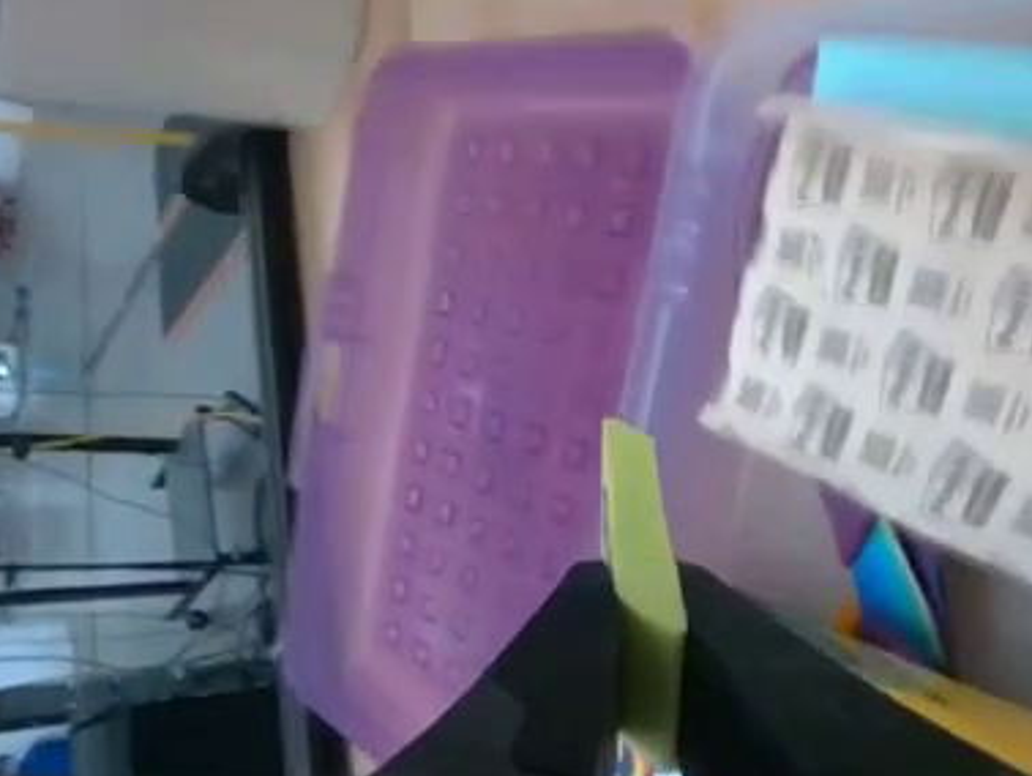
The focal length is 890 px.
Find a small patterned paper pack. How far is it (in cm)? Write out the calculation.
Location: (984, 293)
Edges: (916, 531), (1025, 145)
Size in pixels = √((1025 - 916)² + (531 - 145)²) = 401 px
Real size ≈ 6.2 cm
Distance = focal length · real size / size in pixels = 890 · 6.2 / 401 = 13.8 cm
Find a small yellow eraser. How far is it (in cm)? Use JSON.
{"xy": [640, 542], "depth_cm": 10.3}
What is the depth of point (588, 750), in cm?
6.3
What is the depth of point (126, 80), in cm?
36.2
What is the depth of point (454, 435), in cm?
28.8
